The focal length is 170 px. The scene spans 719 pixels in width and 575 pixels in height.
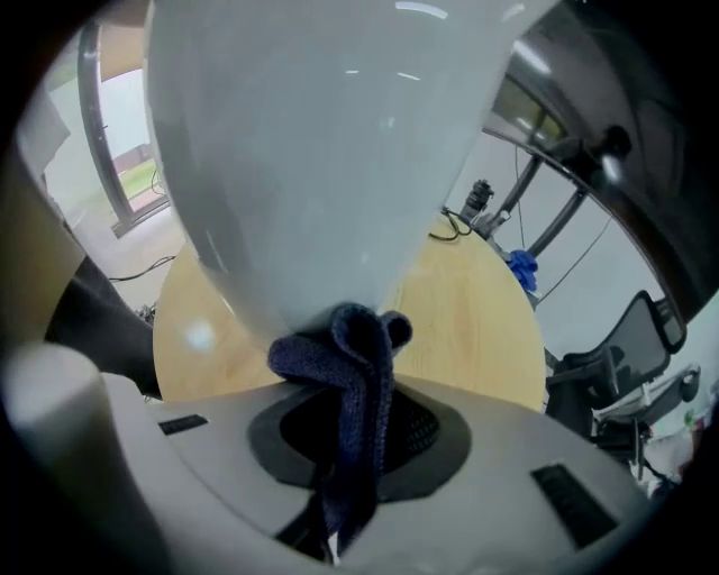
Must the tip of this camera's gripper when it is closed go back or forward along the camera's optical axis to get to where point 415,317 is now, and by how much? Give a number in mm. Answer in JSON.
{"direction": "forward", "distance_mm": 69}

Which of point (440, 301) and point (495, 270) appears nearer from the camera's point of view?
point (440, 301)

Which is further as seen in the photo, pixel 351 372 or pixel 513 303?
pixel 513 303

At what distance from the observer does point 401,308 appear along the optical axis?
0.589 feet

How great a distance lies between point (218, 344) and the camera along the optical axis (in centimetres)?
11.3

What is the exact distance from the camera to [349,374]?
0.078 metres

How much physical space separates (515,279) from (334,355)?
0.405 meters

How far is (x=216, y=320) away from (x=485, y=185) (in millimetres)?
784

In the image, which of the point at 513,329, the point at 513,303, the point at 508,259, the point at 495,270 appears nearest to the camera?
the point at 513,329

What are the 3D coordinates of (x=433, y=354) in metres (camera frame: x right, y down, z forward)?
(0.071, 0.068, 0.152)

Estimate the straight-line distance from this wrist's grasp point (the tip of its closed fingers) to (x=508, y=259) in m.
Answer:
0.618

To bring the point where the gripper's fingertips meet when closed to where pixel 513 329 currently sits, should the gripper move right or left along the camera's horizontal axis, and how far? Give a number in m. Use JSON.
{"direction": "right", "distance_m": 0.233}

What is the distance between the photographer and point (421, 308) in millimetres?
186

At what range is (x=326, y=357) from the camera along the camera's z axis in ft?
0.273

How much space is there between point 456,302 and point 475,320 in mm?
34

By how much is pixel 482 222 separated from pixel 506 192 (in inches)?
18.02

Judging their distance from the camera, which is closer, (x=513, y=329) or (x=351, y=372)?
(x=351, y=372)

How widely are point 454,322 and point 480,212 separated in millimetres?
585

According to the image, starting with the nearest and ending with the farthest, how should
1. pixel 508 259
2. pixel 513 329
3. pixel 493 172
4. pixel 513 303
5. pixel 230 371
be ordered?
pixel 230 371 → pixel 513 329 → pixel 513 303 → pixel 508 259 → pixel 493 172

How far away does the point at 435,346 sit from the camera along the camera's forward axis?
0.158 metres

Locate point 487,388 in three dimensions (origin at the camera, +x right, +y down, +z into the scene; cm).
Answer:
(13.2, 10.8, 13.6)

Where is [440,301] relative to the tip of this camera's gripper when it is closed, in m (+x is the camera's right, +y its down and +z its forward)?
(0.106, -0.032, 0.092)

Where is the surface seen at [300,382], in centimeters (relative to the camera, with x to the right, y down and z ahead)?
(-3.3, 5.3, 8.1)

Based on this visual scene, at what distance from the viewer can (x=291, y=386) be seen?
0.244 ft

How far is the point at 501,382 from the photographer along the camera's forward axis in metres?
0.141

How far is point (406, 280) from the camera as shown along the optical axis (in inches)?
8.19

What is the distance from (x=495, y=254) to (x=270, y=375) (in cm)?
46.8
